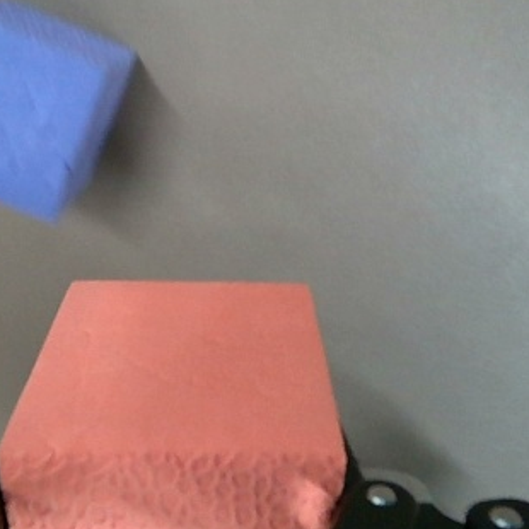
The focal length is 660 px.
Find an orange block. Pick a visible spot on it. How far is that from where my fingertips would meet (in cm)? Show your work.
Where the fingertips would meet: pixel (185, 452), depth ≈ 16.4 cm
Orange block: pixel (174, 459), depth ≈ 11.6 cm
Forward = object depth - fingertip depth = 11.6 - 16.4 = -4.8 cm
Right of the fingertips ≈ 0.1 cm
Down from the fingertips ≈ -1.7 cm
Straight-line distance = √(forward² + right² + down²) = √((-4.8)² + 0.1² + (-1.7)²) = 5.1 cm
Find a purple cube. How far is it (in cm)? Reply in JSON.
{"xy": [23, 91], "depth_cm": 23.2}
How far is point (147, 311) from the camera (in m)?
0.161
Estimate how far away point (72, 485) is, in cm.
11.6
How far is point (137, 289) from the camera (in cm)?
17.3
